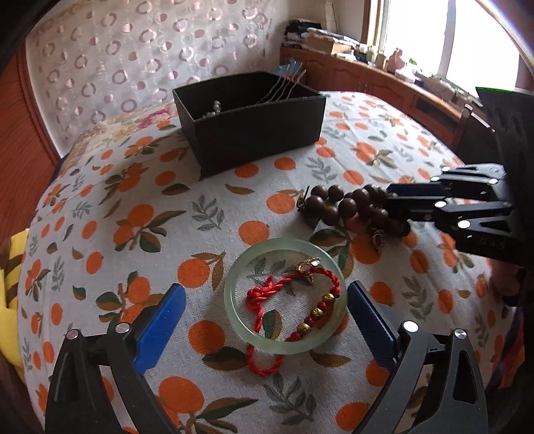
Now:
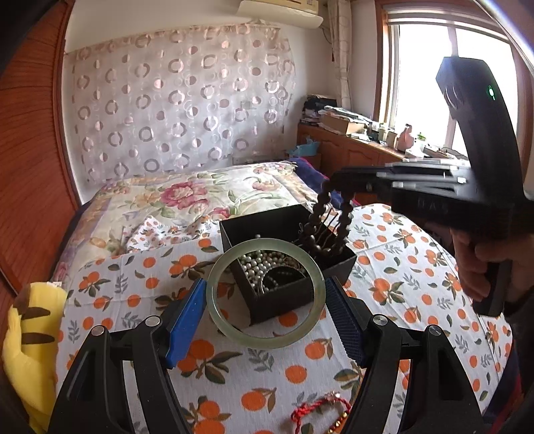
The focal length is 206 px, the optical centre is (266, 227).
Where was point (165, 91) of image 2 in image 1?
[135, 32]
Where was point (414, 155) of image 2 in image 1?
[404, 76]
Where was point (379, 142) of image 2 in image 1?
[367, 62]
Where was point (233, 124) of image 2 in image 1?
[211, 52]
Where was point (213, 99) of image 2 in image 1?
[187, 31]
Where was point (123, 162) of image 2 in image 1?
[100, 109]
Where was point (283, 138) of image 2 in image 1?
[265, 61]
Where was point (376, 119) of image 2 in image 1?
[364, 42]
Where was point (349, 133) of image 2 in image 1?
[334, 52]
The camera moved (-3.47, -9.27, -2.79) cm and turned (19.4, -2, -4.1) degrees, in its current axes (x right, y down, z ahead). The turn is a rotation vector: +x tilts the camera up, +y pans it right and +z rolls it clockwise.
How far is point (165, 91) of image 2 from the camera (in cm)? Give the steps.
In image 1: (135, 32)
Lens distortion: too large to triangulate
Estimated depth ≈ 139.2 cm
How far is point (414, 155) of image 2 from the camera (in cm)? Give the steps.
In image 1: (404, 76)
Lens distortion: too large to triangulate
Estimated depth ≈ 108.5 cm
